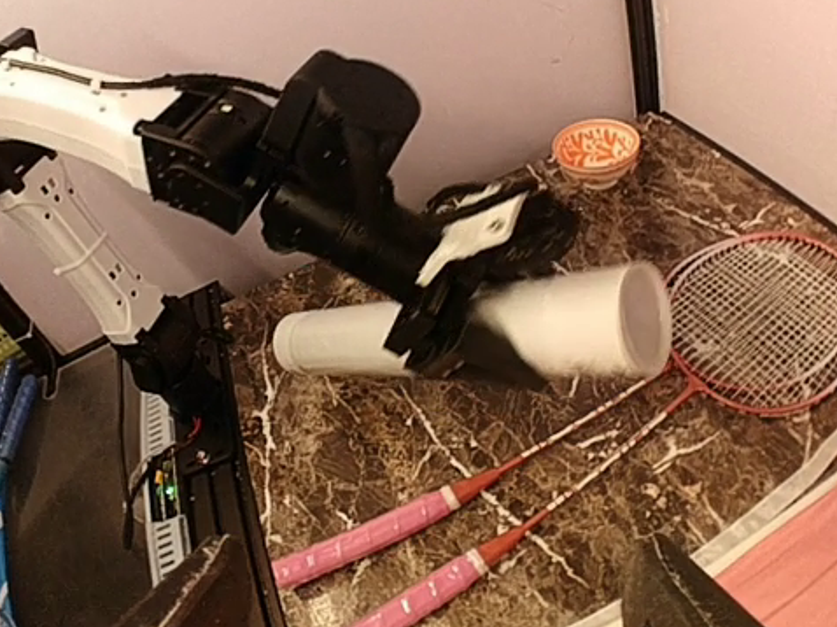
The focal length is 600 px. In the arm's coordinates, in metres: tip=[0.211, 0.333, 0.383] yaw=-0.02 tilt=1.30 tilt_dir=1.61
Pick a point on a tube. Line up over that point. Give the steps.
Tube: pixel (590, 321)
Going straight down, the gripper lands: below the image
Offset right in the image ≈ 0.053 m
Offset up in the image ≈ 0.192 m
Image right, in the arm's axes = (cos(yaw), sin(yaw)) = (cos(-0.02), sin(-0.02)) = (1.000, -0.020)
Image up, in the arm's axes = (-sin(yaw), cos(yaw)) = (0.020, 1.000)
Move = offset right * image right + offset up * image up = 0.053 * (1.000, -0.020) + 0.192 * (0.020, 1.000) = (0.057, 0.191) m
Target = tip + move = (0.211, 0.333) + (0.057, 0.191) = (0.268, 0.524) m
Length of the move = sqrt(0.057^2 + 0.191^2) = 0.199 m
Lined up before moving (within 0.02 m)? 0.199 >= 0.02, so no
